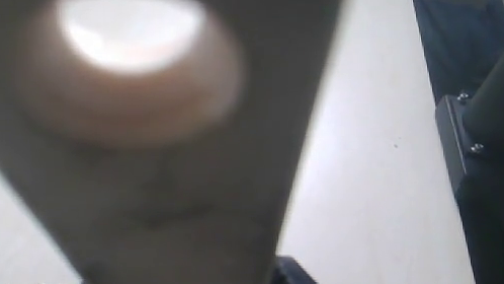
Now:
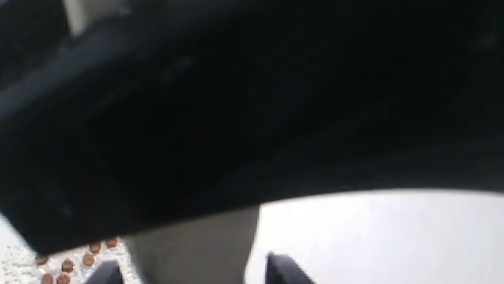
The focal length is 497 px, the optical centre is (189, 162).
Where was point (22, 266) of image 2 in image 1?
out of view
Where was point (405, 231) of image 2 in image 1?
[326, 221]
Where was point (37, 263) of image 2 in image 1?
out of view
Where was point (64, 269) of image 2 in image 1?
out of view
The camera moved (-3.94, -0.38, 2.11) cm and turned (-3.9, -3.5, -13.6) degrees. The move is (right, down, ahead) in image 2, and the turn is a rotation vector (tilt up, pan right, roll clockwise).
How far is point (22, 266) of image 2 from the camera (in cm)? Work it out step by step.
In image 1: out of view, so can't triangulate
Depth ≈ 30.6 cm
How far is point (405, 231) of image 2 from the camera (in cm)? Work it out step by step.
In image 1: (326, 221)
Lens distortion: small
Without the rotation = (326, 221) rotated by (3.9, 3.5, 13.6) degrees = (344, 222)
Shift in x = 344 − 405 = -61 px
Pixels from centre = 344 − 189 = 155 px
Depth = (focal length × move right − pixels from centre × move ahead) ÷ shift = (497 × (-3.94) − 155 × 2.11) ÷ (-61) = (-1958.18 − 327.05) ÷ (-61) = -2285.23 ÷ (-61) = 37.5 cm
